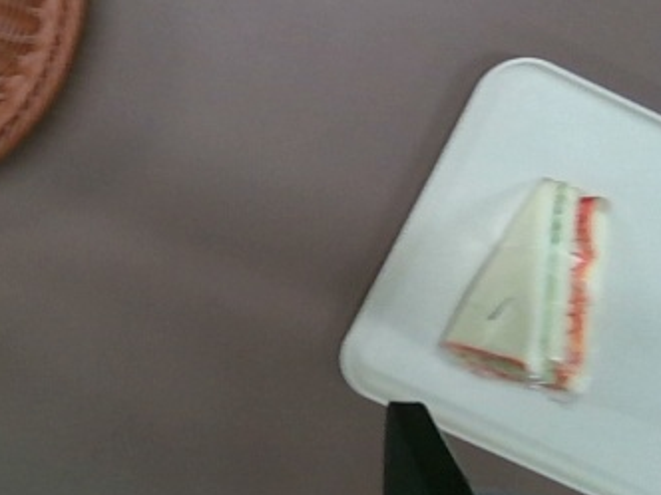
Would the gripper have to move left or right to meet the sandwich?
right
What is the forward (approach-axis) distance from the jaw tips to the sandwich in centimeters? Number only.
36.2
